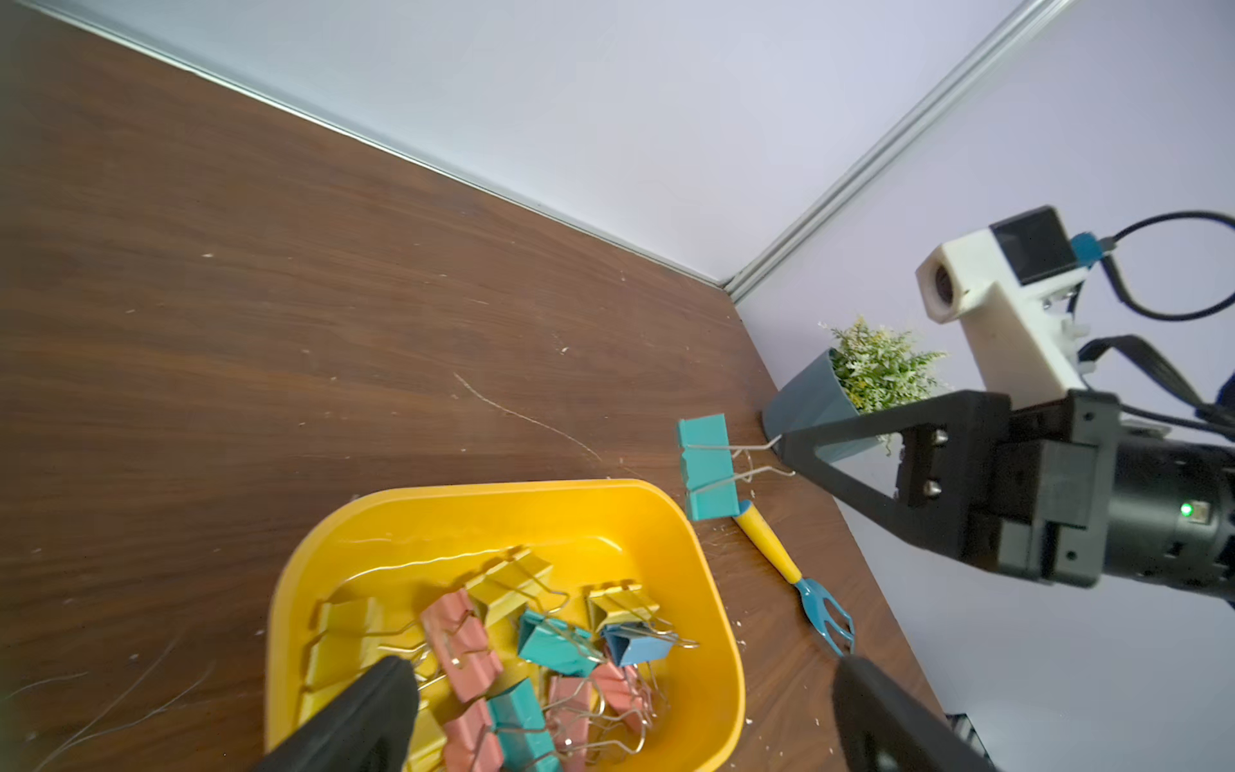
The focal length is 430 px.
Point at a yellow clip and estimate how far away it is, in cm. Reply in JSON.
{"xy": [508, 585], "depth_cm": 26.3}
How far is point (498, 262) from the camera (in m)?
0.44
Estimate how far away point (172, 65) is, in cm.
31.6
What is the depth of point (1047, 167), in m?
0.54
